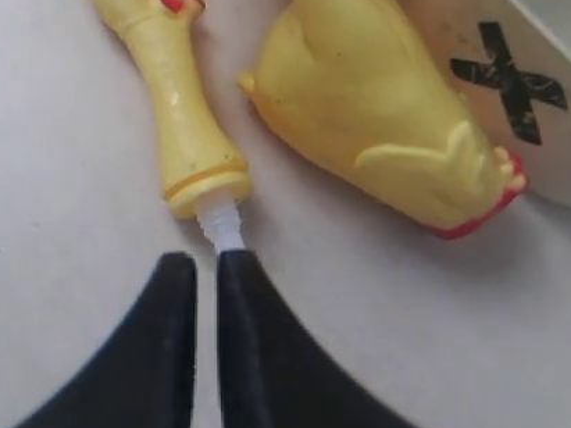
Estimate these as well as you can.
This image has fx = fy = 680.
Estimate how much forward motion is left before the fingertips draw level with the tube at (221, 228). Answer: 0.151 m along the approach axis.
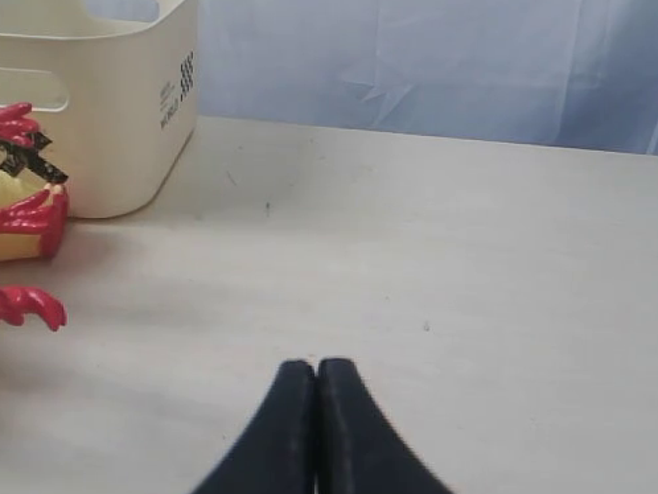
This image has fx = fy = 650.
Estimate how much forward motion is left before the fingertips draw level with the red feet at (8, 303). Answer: 0.162 m along the approach axis.
